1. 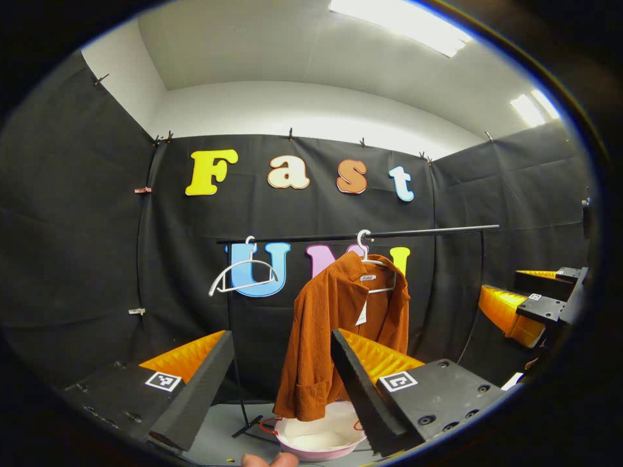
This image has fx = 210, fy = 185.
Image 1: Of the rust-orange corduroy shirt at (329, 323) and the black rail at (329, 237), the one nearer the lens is the rust-orange corduroy shirt.
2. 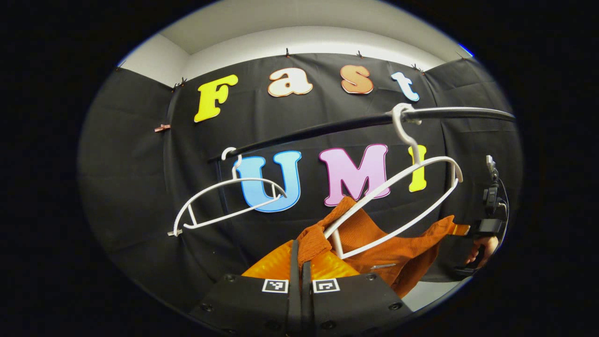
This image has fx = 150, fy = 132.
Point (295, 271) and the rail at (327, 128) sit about 0.22 m from each other.
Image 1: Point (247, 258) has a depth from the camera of 1.04 m.
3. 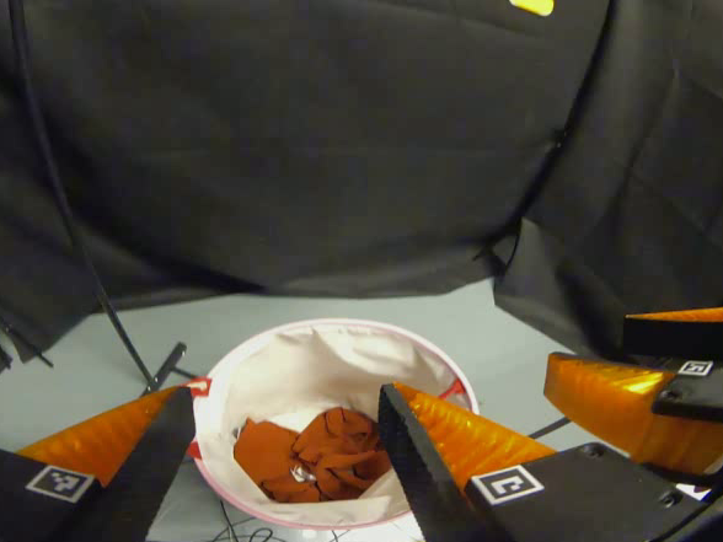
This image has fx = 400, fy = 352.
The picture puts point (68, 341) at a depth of 0.73 m.
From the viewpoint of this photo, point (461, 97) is 0.58 m away.
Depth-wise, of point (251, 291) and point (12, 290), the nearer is point (12, 290).
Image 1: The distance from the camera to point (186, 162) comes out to 1.02 m.
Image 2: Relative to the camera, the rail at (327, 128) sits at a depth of 0.22 m.
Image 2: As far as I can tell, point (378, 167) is 0.71 m from the camera.
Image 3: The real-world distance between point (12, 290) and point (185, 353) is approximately 0.42 m.
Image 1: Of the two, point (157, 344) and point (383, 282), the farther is point (157, 344).
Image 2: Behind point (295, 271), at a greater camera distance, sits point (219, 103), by 0.63 m.
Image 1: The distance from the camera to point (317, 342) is 0.47 m.
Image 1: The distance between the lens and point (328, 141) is 1.30 m.
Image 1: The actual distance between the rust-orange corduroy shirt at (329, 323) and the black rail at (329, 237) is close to 0.29 m.
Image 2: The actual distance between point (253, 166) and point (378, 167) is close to 0.65 m.
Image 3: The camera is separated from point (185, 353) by 0.81 m.
